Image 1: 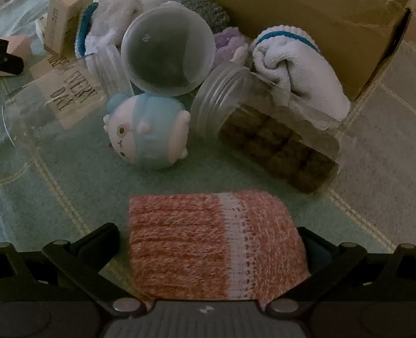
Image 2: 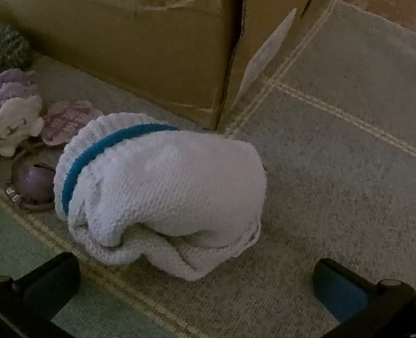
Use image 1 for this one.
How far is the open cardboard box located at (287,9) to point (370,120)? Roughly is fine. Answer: 12 cm.
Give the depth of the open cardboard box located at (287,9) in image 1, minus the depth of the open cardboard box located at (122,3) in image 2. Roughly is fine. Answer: 4 cm.
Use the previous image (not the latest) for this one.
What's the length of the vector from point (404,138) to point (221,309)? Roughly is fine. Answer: 23 cm.
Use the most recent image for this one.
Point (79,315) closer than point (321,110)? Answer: Yes.
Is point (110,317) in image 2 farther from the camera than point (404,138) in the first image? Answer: No.
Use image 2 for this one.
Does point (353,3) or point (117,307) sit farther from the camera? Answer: Point (353,3).
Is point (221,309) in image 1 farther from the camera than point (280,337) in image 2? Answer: No.
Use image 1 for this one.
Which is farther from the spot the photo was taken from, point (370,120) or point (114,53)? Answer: Point (370,120).
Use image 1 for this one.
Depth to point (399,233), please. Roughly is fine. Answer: 15 cm.
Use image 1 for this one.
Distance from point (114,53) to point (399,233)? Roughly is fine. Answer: 24 cm.
